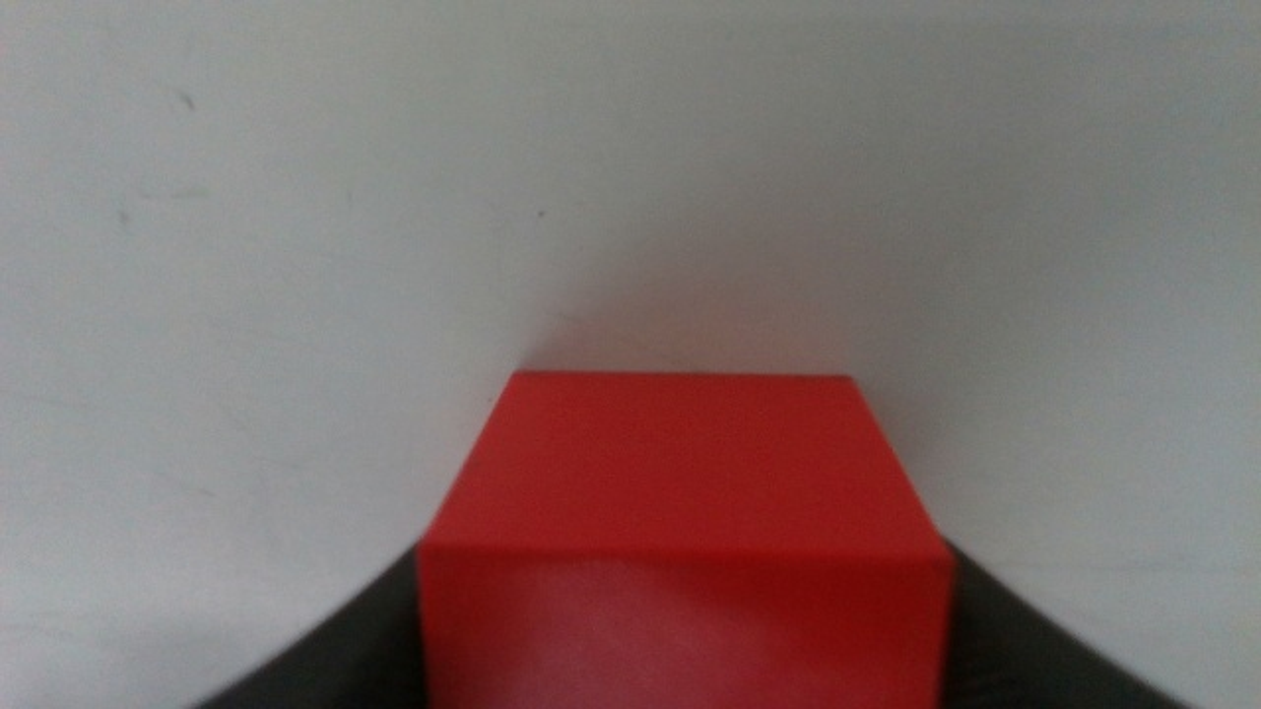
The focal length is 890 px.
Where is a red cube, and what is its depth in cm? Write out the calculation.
Location: (680, 520)
Edges: (422, 540), (940, 540)
Size in the image = 940 − 422 = 518 px
Physical size ≈ 5.3 cm
Depth = focal length × physical size / size in the image = 890 × 5.3 / 518 = 9.1 cm
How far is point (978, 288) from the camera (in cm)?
13.0
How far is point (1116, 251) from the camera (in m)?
0.128
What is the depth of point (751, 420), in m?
0.118
